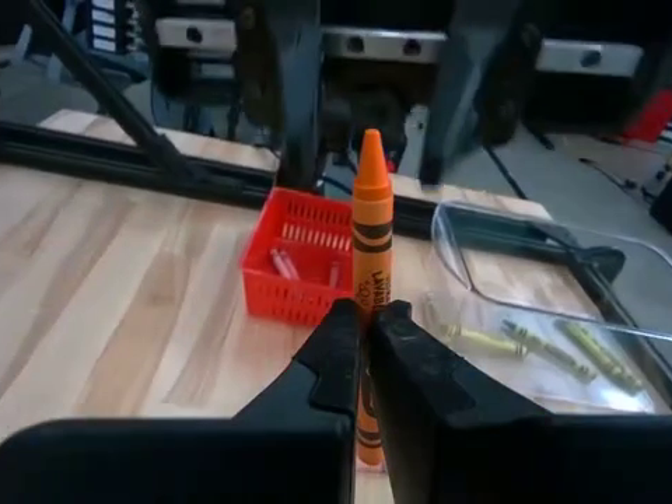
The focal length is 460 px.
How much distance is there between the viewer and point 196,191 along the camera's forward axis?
0.531 meters

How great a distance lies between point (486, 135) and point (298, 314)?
262 millimetres

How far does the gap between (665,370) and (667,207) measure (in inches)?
127.65

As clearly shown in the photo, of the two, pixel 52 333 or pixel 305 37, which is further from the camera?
pixel 52 333

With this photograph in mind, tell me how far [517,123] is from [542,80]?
0.087ft

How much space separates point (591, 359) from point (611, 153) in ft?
14.662

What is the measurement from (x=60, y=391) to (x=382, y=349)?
0.294 meters

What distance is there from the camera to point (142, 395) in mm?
310

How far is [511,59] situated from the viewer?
145mm

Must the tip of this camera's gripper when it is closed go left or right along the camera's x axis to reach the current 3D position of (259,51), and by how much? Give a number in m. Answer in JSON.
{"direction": "left", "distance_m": 0.034}

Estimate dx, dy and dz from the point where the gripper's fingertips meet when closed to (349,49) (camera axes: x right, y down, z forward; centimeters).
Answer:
(-0.4, -9.0, 5.2)

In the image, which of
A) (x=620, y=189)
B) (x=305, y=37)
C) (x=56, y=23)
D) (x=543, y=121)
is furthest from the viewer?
(x=620, y=189)

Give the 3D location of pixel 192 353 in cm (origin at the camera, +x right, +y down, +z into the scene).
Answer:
(-11.1, 7.8, 35.0)

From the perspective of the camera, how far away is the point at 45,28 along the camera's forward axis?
0.432m

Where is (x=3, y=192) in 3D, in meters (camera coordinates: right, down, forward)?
(-0.345, -0.062, 0.462)

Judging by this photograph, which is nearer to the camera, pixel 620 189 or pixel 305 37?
pixel 305 37

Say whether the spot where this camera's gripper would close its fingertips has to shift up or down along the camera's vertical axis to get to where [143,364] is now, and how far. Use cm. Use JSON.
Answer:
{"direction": "down", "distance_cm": 6.5}

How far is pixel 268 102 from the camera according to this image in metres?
0.161

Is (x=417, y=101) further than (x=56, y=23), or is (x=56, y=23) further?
(x=56, y=23)

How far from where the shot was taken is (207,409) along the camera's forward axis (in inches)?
12.33

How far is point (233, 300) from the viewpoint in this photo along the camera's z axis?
1.345ft

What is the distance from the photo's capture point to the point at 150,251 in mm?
440

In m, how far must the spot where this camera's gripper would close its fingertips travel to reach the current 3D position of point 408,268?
0.411

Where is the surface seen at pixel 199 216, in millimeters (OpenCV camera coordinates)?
(-154, -40, 509)

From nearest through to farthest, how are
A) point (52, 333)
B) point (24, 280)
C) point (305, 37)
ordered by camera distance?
point (305, 37), point (52, 333), point (24, 280)

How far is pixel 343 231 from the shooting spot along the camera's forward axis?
0.497 meters

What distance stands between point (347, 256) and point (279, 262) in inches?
3.08
